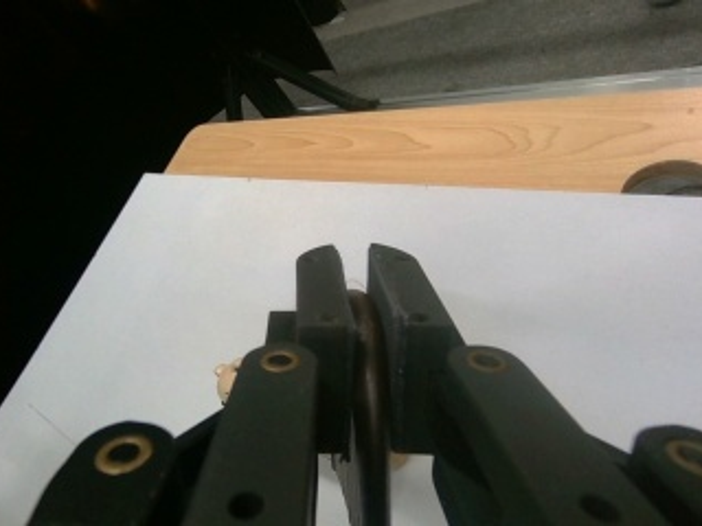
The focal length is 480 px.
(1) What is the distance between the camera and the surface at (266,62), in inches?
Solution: Approximately 55.6 inches.
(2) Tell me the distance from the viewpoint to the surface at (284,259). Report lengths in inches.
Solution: I'd estimate 15.8 inches.
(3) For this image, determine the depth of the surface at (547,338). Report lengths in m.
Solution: 0.275 metres or so.
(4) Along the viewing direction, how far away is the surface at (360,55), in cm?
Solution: About 167.6 centimetres.
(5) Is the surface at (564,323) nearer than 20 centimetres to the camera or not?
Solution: No.
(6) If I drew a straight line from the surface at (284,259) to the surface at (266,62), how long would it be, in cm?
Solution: 119.4 centimetres or so.
